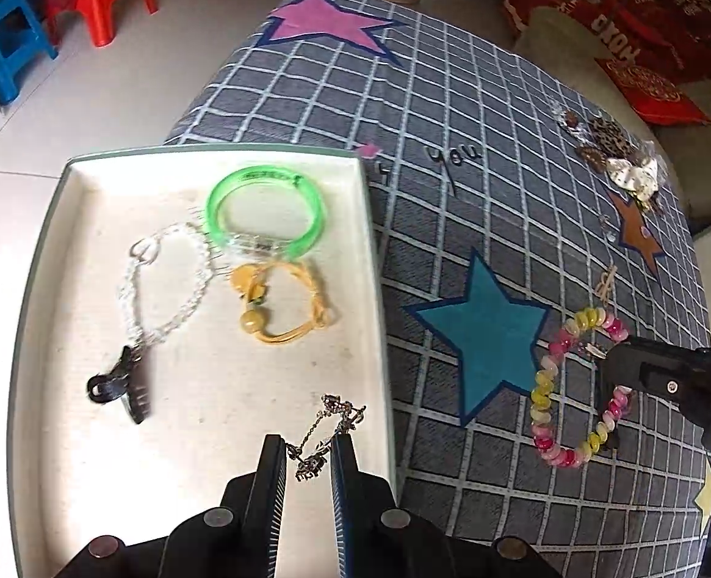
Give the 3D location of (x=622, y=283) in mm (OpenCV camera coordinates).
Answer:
(295, -19, 339)

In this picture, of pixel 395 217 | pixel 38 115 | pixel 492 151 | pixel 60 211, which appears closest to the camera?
pixel 60 211

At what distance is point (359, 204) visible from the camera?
0.241m

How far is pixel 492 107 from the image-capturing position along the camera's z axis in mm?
390

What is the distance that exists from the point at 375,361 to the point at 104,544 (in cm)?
16.3

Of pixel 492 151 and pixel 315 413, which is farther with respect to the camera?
pixel 492 151

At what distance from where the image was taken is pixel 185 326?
19.9 cm

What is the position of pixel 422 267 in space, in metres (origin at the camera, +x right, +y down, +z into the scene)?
(0.048, -0.016, 0.264)

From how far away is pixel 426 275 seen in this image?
263 millimetres

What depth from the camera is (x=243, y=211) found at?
9.47 inches

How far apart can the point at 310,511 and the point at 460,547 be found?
14.0 centimetres

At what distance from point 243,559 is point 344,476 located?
0.115 ft

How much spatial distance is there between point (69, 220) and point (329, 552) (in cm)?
27.1

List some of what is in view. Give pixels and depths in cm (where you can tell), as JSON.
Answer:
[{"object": "white tray", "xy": [376, 299], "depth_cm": 20.7}, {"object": "yellow hair tie", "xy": [254, 320]}, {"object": "green bangle", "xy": [266, 175]}, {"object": "silver chain bracelet", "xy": [196, 299]}]

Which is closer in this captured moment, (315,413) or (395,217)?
(315,413)

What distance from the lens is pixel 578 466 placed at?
239 millimetres

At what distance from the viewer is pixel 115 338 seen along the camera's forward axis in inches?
7.34

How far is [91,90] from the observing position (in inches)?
36.80
